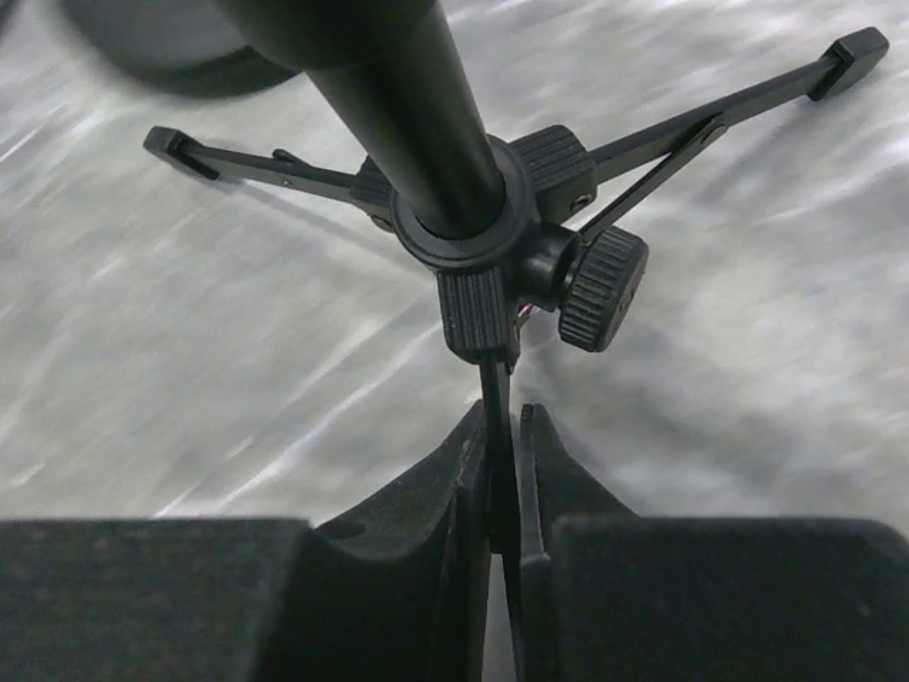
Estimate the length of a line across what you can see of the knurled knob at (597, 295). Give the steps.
True size ≈ 2.1 cm
Edge pixels: (576, 347), (625, 232)
Size in pixels = sqrt((625 - 576)^2 + (347 - 232)^2) = 125 px
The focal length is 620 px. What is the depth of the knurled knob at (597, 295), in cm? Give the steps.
Distance = focal length * true size / size in pixels = 620 * 2.1 / 125 = 10.4 cm
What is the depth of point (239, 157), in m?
0.166
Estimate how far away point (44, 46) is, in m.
0.197
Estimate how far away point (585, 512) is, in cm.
8.2
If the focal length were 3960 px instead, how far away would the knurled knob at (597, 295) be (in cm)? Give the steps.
Distance = focal length * true size / size in pixels = 3960 * 2.1 / 125 = 66.5 cm
